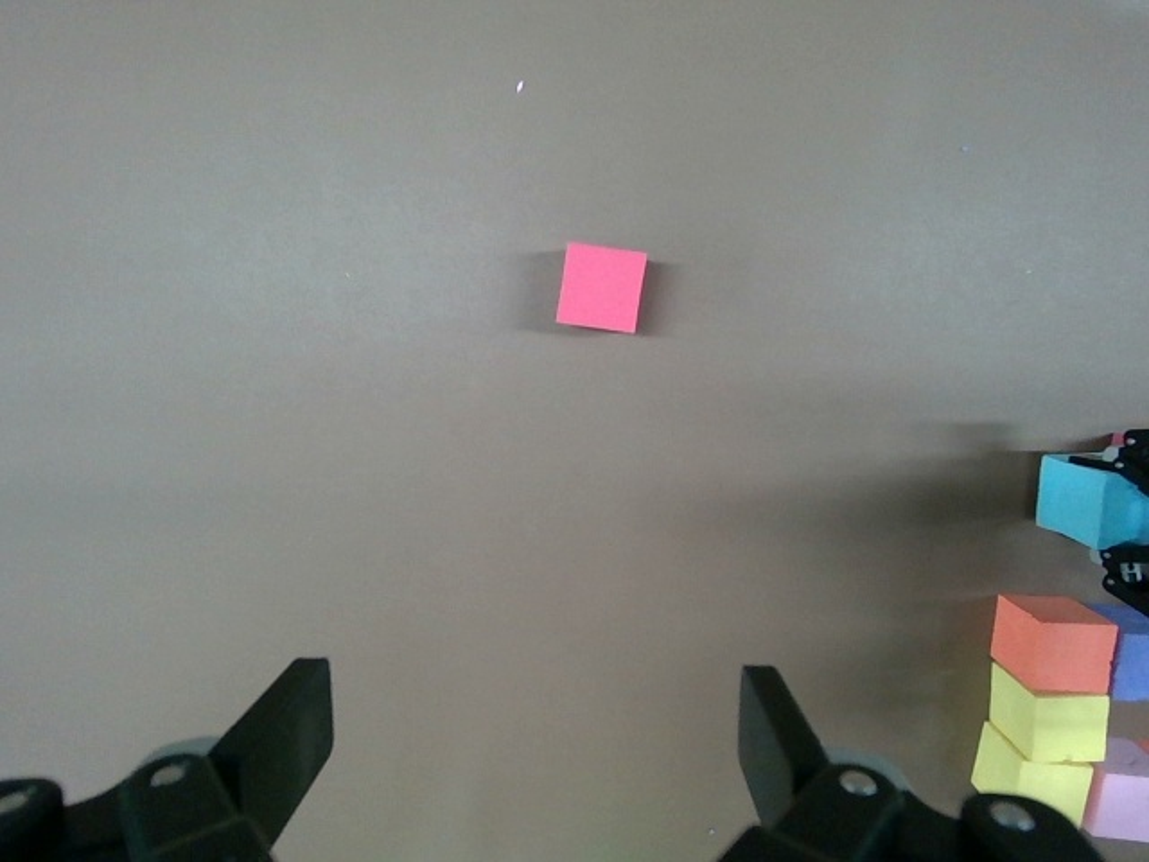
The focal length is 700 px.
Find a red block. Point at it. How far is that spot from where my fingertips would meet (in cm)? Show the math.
Where the fingertips would meet: at (536, 701), depth ~ 16.4 cm
Red block: at (1054, 645), depth ~ 55.8 cm
Ahead = object depth - fingertip depth = 55.8 - 16.4 = 39.4 cm
Right of the fingertips ~ 39.4 cm
Down from the fingertips ~ 10.5 cm
Distance = sqrt(ahead**2 + right**2 + down**2) = sqrt(39.4**2 + 39.4**2 + 10.5**2) = 56.7 cm
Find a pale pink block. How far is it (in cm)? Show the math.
Pixel: (600, 295)
Edges: (596, 326), (607, 248)
Apparent size = sqrt((607 - 596)**2 + (326 - 248)**2) = 79 px
Physical size ~ 5.8 cm
Distance = focal length * physical size / apparent size = 700 * 5.8 / 79 = 51.4 cm
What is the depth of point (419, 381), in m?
0.594
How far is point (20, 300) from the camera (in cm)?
59.0
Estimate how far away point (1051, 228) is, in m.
0.560
